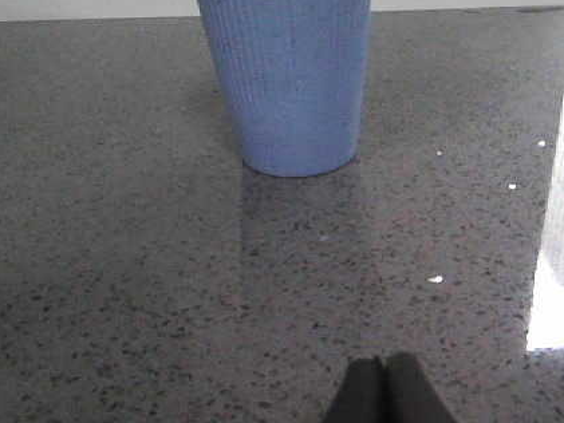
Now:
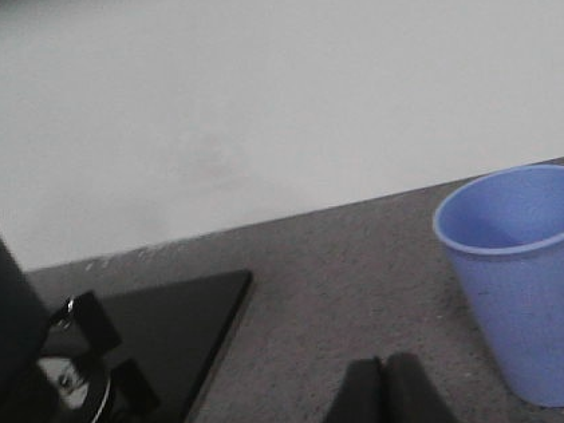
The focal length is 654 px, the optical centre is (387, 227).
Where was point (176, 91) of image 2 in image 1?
out of view
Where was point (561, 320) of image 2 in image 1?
[305, 45]
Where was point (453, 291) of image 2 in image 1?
[207, 91]
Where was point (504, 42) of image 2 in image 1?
out of view
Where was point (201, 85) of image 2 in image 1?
out of view
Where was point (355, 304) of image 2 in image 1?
[85, 93]
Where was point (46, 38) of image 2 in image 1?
out of view
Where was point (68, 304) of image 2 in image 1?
out of view
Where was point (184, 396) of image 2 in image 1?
out of view
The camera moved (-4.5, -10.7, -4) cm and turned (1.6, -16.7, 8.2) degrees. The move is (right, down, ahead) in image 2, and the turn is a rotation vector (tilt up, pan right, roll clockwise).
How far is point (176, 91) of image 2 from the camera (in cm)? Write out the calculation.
Match in image 1: out of view, so can't triangulate
Depth by eye ≈ 58.3 cm
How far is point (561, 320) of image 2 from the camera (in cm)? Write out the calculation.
Match in image 1: (305, 45)
Lens distortion: small
With the camera's turn undone = (305, 45) rotated by (-1.6, 16.7, -8.2) degrees = (472, 64)
Disparity in y = 64 − 320 = -256 px
Pixels from centre = 64 − 227 = -163 px
Depth = (focal length × move down − pixels from centre × move ahead) ÷ disparity = (654 × (-10.7) − (-163) × (-4)) ÷ (-256) = (-6997.8 − 652) ÷ (-256) = -7649.8 ÷ (-256) = 29.9 cm
